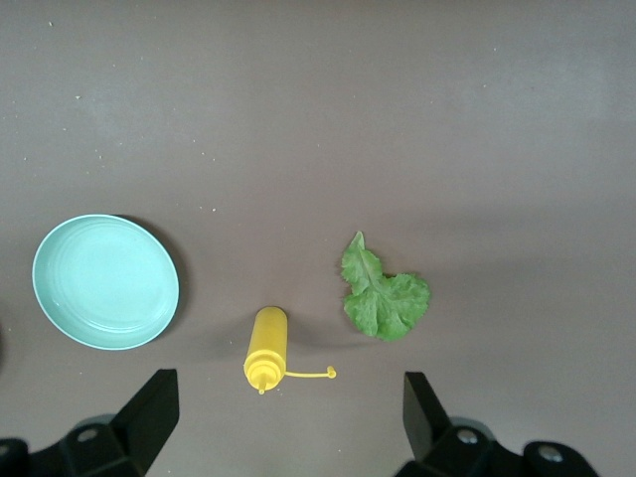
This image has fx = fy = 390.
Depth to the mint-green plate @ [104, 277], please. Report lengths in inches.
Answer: Estimated at 21.6 inches.
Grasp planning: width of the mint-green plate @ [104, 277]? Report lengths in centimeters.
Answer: Maybe 20.0 centimeters.
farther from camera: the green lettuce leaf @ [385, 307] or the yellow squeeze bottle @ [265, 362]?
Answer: Probably the green lettuce leaf.
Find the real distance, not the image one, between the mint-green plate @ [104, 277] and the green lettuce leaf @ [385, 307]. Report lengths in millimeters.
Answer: It's about 406 millimeters.
